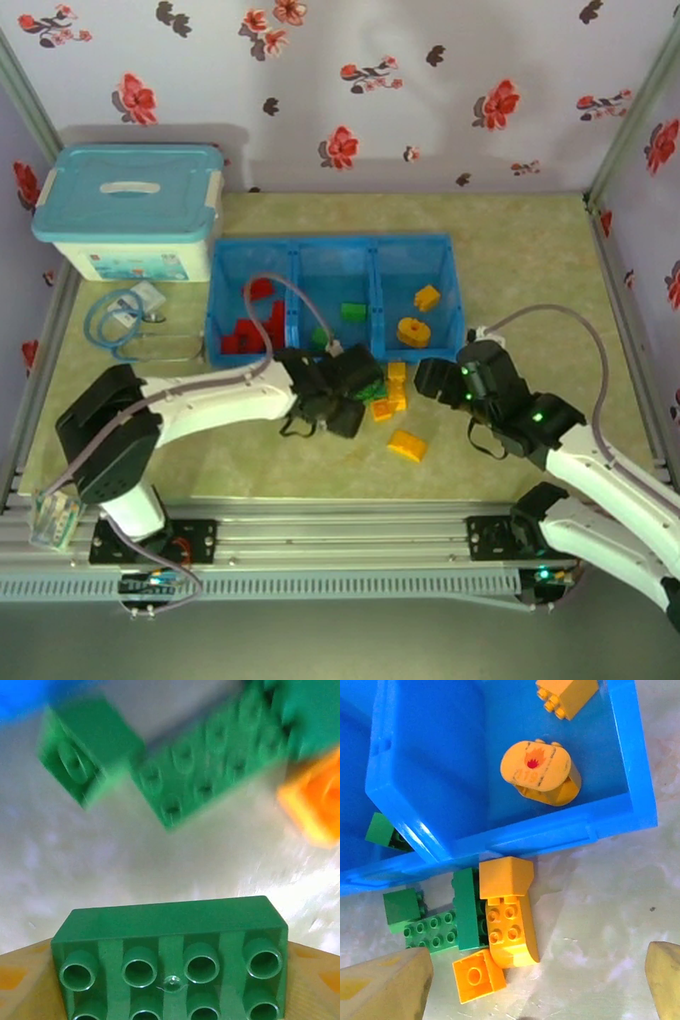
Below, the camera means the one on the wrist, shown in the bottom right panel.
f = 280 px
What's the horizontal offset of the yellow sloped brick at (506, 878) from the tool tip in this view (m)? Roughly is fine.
Something like 0.02 metres left.
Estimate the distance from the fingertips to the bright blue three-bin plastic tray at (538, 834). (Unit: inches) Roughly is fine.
It measures 4 inches.
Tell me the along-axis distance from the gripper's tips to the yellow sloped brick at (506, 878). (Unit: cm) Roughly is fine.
Still 11 centimetres.
